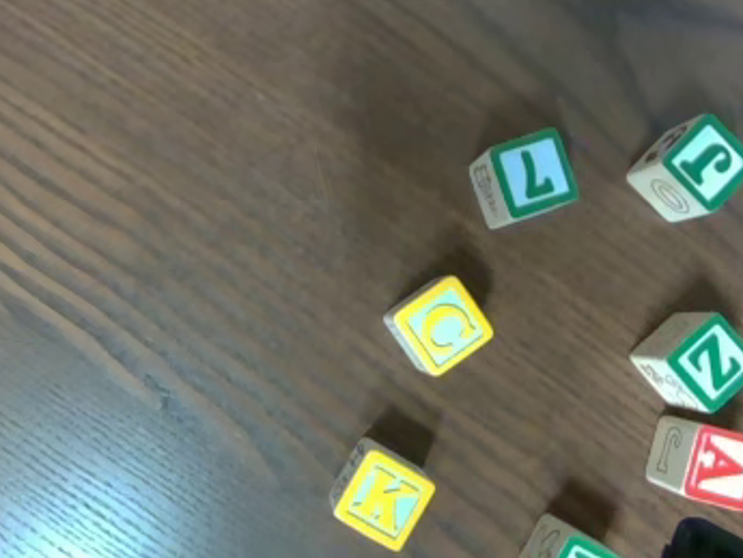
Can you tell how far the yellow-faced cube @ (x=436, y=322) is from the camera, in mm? Close to 270 mm.
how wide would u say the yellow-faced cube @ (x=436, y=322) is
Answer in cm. Roughly 3.2 cm.
